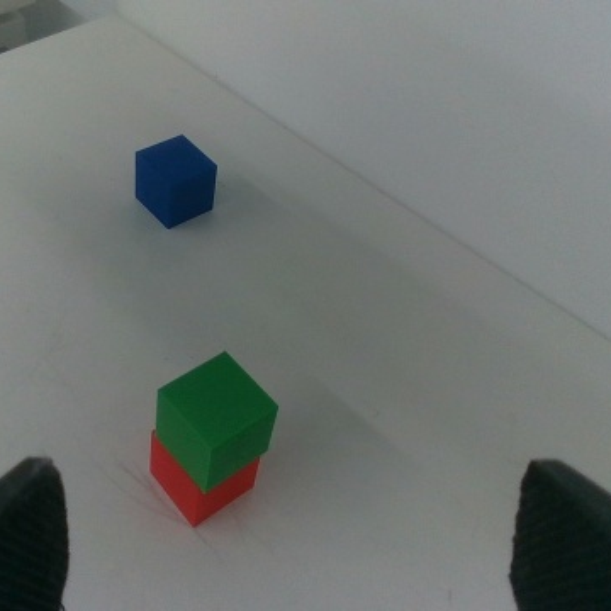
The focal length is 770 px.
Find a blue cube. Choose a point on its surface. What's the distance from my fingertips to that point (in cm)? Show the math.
Where the fingertips would meet: at (290, 516), depth ≈ 11.9 cm
Blue cube: at (173, 182), depth ≈ 62.6 cm
Ahead = object depth - fingertip depth = 62.6 - 11.9 = 50.7 cm
Right of the fingertips ≈ -6.4 cm
Down from the fingertips ≈ -13.6 cm
Distance = sqrt(ahead^2 + right^2 + down^2) = sqrt(50.7^2 + (-6.4)^2 + (-13.6)^2) = 52.9 cm
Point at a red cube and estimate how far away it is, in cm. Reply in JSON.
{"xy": [199, 506], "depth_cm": 46.5}
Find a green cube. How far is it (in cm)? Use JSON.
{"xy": [216, 416], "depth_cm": 42.3}
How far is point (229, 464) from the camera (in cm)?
43.9
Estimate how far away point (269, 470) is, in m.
0.520
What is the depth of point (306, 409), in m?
0.557
